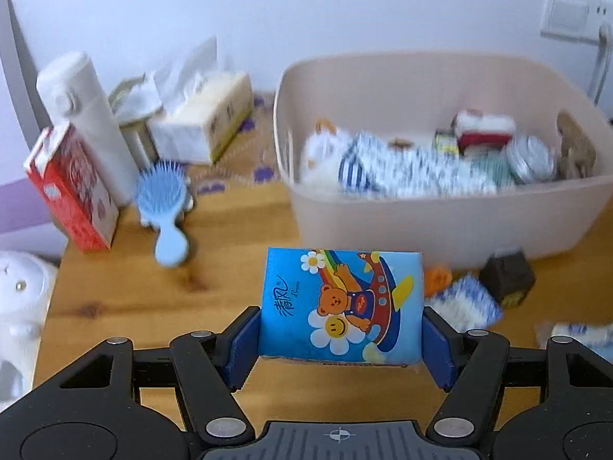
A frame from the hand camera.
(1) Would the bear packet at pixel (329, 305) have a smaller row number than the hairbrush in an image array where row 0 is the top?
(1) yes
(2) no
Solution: 2
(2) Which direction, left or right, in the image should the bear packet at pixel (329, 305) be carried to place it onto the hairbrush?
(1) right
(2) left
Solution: 2
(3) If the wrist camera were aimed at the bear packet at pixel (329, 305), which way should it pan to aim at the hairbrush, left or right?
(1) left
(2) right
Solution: 1
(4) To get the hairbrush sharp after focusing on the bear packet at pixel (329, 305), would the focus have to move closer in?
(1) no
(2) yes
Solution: 1
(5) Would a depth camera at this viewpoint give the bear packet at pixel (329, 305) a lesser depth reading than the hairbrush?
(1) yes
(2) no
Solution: 1
